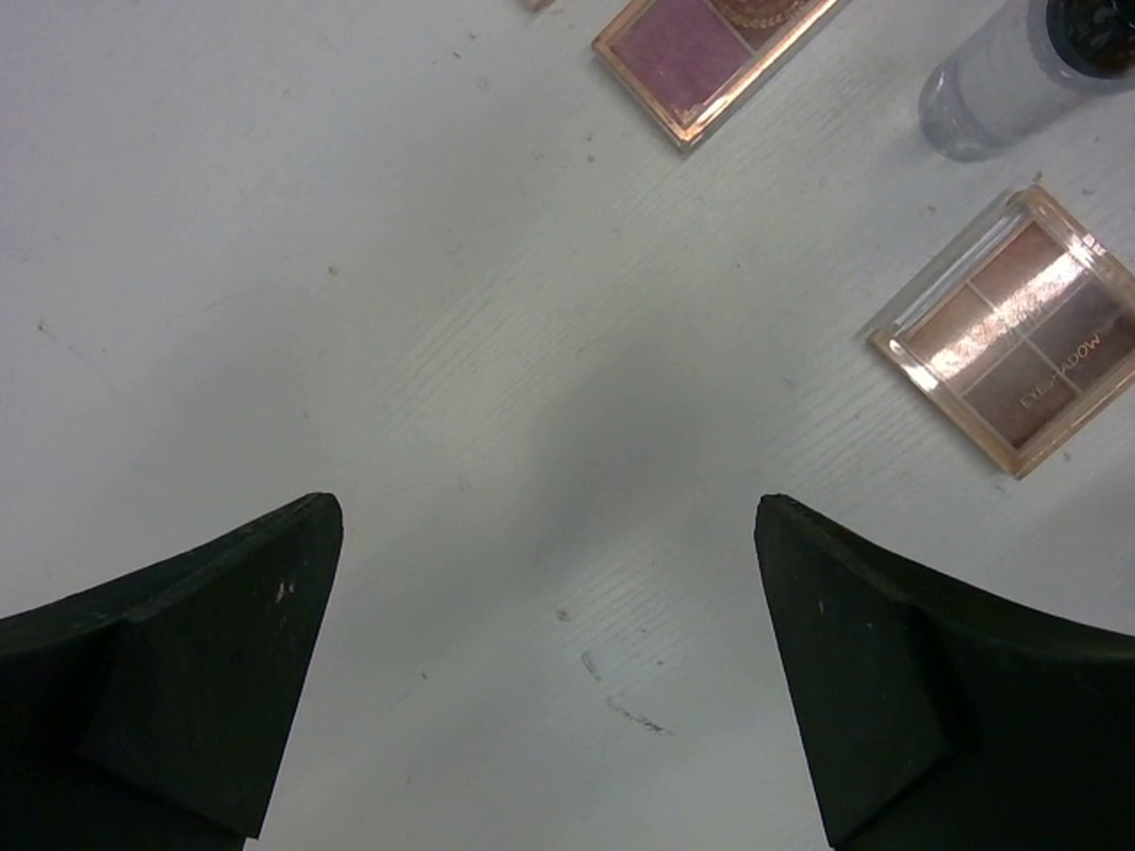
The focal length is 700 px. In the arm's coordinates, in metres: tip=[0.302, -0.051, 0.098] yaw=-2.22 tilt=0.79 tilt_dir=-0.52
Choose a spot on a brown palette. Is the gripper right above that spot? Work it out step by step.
Brown palette: at (1020, 328)
Going straight down, the gripper lands at: (594, 452)
Gap right in the image ≈ 0.138 m
Gap up in the image ≈ 0.042 m
Image right, in the arm's axes = (cos(yaw), sin(yaw)) = (cos(-2.22), sin(-2.22)) = (-0.605, -0.797)
Image up, in the arm's axes = (-sin(yaw), cos(yaw)) = (0.797, -0.605)
Move = gap right × image right + gap up × image up = 0.138 × (-0.605, -0.797) + 0.042 × (0.797, -0.605) = (-0.050, -0.135) m
New position = tip + move = (0.302, -0.051) + (-0.050, -0.135) = (0.252, -0.186) m
Distance to move = √((-0.050)² + (-0.135)²) = 0.144 m
Lined up (within 0.02 m)? 0.144 ≥ 0.02, so no
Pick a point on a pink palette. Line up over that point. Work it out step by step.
Pink palette: at (712, 45)
Going straight down, the gripper lands at: (594, 452)
Gap right in the image ≈ 0.039 m
Gap up in the image ≈ 0.134 m
Image right, in the arm's axes = (cos(yaw), sin(yaw)) = (cos(-2.22), sin(-2.22)) = (-0.605, -0.797)
Image up, in the arm's axes = (-sin(yaw), cos(yaw)) = (0.797, -0.605)
Move = gap right × image right + gap up × image up = 0.039 × (-0.605, -0.797) + 0.134 × (0.797, -0.605) = (0.083, -0.112) m
New position = tip + move = (0.302, -0.051) + (0.083, -0.112) = (0.385, -0.163) m
Distance to move = √(0.083² + (-0.112)²) = 0.139 m
Lined up to begin with (within 0.02 m)? 0.139 ≥ 0.02, so no
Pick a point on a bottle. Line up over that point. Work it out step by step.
Bottle: at (1020, 80)
Going straight down, the gripper lands at: (594, 452)
Gap right in the image ≈ 0.110 m
Gap up in the image ≈ 0.100 m
Image right, in the arm's axes = (cos(yaw), sin(yaw)) = (cos(-2.22), sin(-2.22)) = (-0.605, -0.797)
Image up, in the arm's axes = (-sin(yaw), cos(yaw)) = (0.797, -0.605)
Move = gap right × image right + gap up × image up = 0.110 × (-0.605, -0.797) + 0.100 × (0.797, -0.605) = (0.013, -0.148) m
New position = tip + move = (0.302, -0.051) + (0.013, -0.148) = (0.315, -0.199) m
Distance to move = √(0.013² + (-0.148)²) = 0.149 m
Lined up to begin with (within 0.02 m)? 0.149 ≥ 0.02, so no
